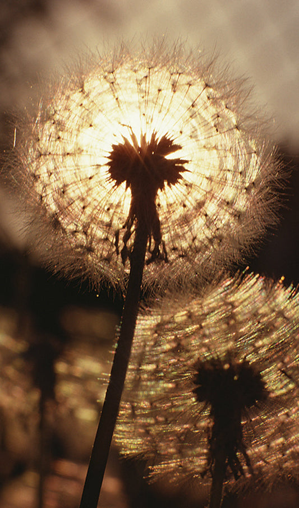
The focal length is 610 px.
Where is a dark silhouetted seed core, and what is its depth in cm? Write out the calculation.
Pixel: (145, 184)
Opposite edges: (145, 135), (147, 261)
Span in pixels = √((147 - 145)² + (261 - 135)²) = 126 px
Actual span ≈ 2.2 cm
Distance = focal length × actual span / span in pixels = 610 × 2.2 / 126 = 10.7 cm
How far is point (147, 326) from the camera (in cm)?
12.6
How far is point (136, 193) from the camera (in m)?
0.110
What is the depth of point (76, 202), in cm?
11.6
